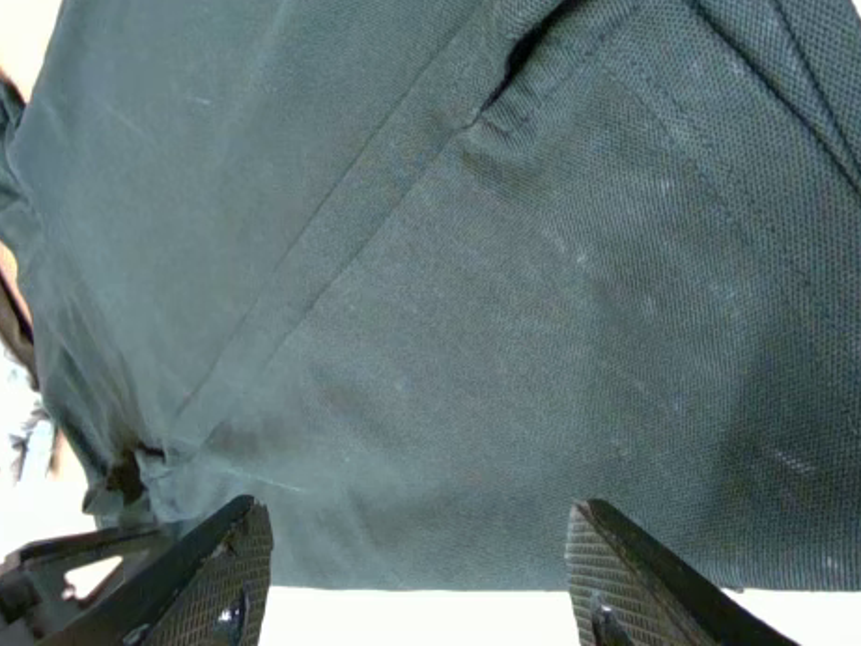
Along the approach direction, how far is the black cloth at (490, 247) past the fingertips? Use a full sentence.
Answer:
The approach-axis offset between the TCP and the black cloth is 8.7 cm.
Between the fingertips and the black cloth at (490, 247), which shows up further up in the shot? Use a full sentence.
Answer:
The black cloth at (490, 247) is further up in the shot.
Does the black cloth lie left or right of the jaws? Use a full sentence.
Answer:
The side of the gripper that the black cloth is on is the right.
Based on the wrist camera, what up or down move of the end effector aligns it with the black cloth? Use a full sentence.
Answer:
Viewed through the wrist-mounted camera, the black cloth is displaced vertically from the gripper's boresight by 1.7 cm up.
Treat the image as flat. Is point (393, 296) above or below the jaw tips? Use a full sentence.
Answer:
In the image, point (393, 296) is above the jaw tips.
